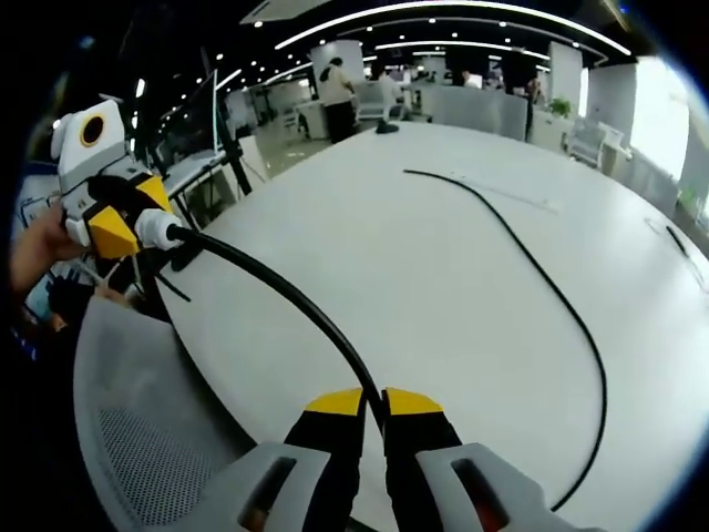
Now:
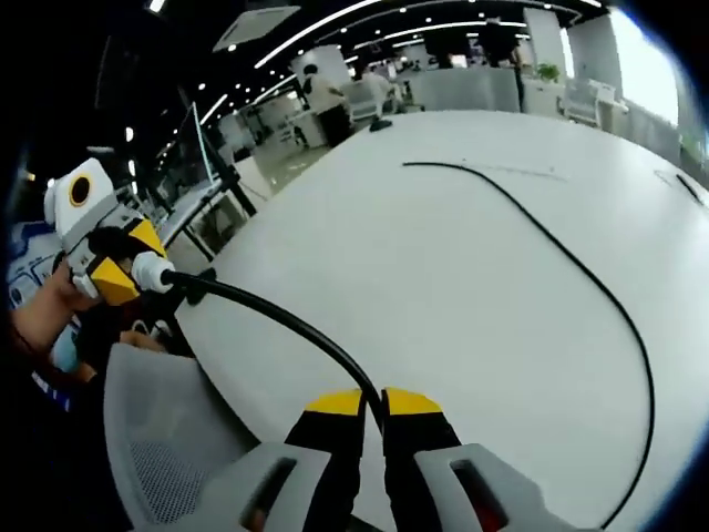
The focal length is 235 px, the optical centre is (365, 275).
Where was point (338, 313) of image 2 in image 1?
[326, 298]
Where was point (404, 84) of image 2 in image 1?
[416, 93]
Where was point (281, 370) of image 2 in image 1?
[263, 347]
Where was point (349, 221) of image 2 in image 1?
[346, 214]
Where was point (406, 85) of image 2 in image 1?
[417, 94]
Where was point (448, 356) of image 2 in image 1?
[427, 351]
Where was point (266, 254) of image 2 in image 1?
[259, 232]
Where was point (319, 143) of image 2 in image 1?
[321, 135]
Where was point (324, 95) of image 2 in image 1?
[336, 89]
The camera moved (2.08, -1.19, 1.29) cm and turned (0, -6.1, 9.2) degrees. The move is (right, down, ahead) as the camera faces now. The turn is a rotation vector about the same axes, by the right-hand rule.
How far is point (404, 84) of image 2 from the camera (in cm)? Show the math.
Match in image 1: (416, 93)
Lens distortion: too large to triangulate
Depth by eye ≈ 400.8 cm
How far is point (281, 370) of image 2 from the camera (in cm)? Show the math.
Match in image 1: (263, 347)
Lens distortion: too large to triangulate
Depth by eye ≈ 25.3 cm
